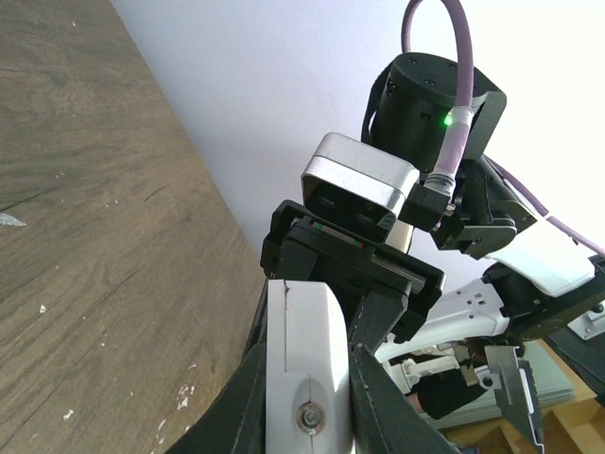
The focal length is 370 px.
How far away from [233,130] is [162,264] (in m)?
0.347

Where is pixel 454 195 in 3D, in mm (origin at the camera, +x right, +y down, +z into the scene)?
(108, -25, 269)

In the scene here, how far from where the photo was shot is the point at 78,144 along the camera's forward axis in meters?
0.380

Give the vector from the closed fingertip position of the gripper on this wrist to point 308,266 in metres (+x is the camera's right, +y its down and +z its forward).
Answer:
(0.001, -0.016, 0.094)

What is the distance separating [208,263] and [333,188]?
42.3cm

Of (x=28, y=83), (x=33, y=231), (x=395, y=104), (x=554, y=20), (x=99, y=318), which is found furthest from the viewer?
(x=554, y=20)

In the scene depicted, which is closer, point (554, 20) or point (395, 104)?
point (395, 104)

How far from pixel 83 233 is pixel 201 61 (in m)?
0.435

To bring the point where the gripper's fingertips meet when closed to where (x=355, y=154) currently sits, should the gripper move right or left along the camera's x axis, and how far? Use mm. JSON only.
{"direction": "right", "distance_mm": 19}

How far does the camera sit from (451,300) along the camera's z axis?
47.2 cm

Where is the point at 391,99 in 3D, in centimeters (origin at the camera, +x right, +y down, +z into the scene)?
(4.9, -7.5, 21.3)

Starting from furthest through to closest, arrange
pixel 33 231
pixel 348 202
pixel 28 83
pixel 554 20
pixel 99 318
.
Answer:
1. pixel 554 20
2. pixel 28 83
3. pixel 99 318
4. pixel 33 231
5. pixel 348 202

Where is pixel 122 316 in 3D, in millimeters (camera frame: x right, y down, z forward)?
(-170, 80, 341)

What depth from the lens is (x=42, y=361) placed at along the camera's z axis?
0.255 meters

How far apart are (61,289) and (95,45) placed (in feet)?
1.187

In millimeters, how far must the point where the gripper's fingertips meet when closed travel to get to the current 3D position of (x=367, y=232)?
89

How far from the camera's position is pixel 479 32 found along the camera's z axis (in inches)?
24.22

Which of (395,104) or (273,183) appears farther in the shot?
(273,183)

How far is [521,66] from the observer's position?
63.4 cm

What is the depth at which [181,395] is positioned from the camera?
1.214 feet

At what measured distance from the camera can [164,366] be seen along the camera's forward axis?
367 mm

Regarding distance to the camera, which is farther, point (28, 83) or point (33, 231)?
point (28, 83)

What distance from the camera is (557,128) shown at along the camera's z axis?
0.671 meters

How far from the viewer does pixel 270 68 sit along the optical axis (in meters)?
0.656

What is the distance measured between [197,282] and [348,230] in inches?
13.89

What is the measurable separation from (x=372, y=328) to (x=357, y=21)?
0.609 metres

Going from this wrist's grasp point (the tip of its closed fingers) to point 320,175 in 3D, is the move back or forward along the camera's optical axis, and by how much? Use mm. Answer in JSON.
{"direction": "forward", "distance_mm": 51}
